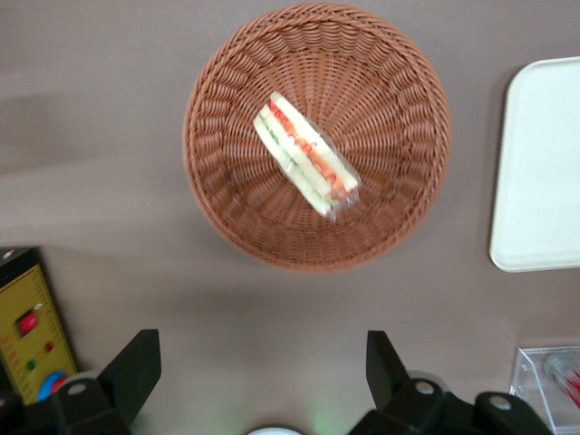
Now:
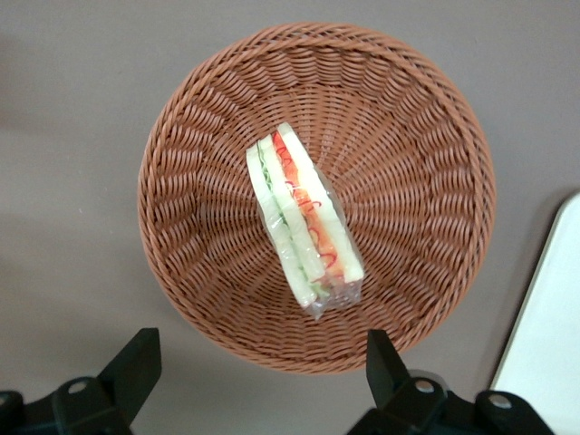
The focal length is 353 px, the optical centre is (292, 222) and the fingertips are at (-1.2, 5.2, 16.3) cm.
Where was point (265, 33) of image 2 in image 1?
[241, 31]
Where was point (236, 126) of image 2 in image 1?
[240, 104]
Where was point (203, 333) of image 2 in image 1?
[263, 260]
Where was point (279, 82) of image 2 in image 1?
[260, 61]
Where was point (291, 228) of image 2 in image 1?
[301, 166]
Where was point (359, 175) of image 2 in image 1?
[341, 112]
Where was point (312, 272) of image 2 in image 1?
[322, 190]
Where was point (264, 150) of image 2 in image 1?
[265, 117]
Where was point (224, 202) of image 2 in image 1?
[248, 164]
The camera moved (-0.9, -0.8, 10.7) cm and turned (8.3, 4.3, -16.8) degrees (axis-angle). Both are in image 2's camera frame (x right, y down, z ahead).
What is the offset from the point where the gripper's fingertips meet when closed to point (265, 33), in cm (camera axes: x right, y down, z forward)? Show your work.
Same point in image 1: (241, 31)
Lens distortion: small
Without the rotation = (241, 31) rotated by (-8.3, -4.3, 16.8) degrees = (265, 81)
Shift in y = 81 - 33 = 48 px
Pixels from centre = 81 - 222 = -141 px
Depth = (focal length * move down - pixels from centre * move ahead) / shift = (353 * (-0.8) - (-141) * 10.7) / 48 = (-282.4 - (-1508.7)) / 48 = 1226.3 / 48 = 25.5 cm
Right of the camera = (x - centre x) * depth / focal length = (265 - 292) * 25.5 / 353 = -2.0 cm
Down from the camera = (y - centre y) * depth / focal length = (33 - 222) * 25.5 / 353 = -13.7 cm
Offset = (right, down, depth) - fingertips = (-2.0, -13.7, 25.5) - (-1.2, 5.2, 16.3) = (-0.8, -18.9, 9.2) cm
Between the fingers? no
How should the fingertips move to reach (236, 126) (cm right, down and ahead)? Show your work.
Same point in image 1: (240, 104)
Lens distortion: small
Without the rotation = (240, 104) rotated by (-8.3, -4.3, 16.8) degrees = (244, 144)
Shift in y = 144 - 126 = 18 px
Pixels from centre = 144 - 222 = -78 px
Depth = (focal length * move down - pixels from centre * move ahead) / shift = (353 * (-0.8) - (-78) * 10.7) / 18 = (-282.4 - (-834.6)) / 18 = 552.2 / 18 = 30.7 cm
Right of the camera = (x - centre x) * depth / focal length = (236 - 292) * 30.7 / 353 = -4.9 cm
Down from the camera = (y - centre y) * depth / focal length = (126 - 222) * 30.7 / 353 = -8.3 cm
Offset = (right, down, depth) - fingertips = (-4.9, -8.3, 30.7) - (-1.2, 5.2, 16.3) = (-3.7, -13.5, 14.4) cm
Between the fingers? no
